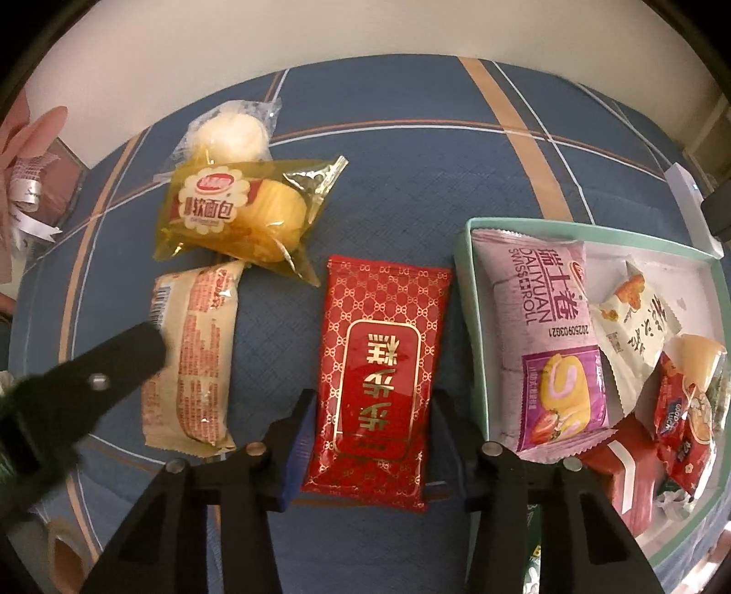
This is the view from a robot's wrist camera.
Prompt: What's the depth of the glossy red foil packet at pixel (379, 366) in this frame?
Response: Roughly 101 millimetres.

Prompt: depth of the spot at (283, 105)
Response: Roughly 161 millimetres.

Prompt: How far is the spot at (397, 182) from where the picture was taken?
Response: Roughly 131 millimetres.

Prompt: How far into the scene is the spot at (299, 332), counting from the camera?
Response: Roughly 115 millimetres.

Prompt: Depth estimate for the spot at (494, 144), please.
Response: Roughly 137 millimetres.

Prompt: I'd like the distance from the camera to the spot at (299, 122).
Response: Roughly 152 millimetres.

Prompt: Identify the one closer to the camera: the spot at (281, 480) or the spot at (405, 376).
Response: The spot at (281, 480).

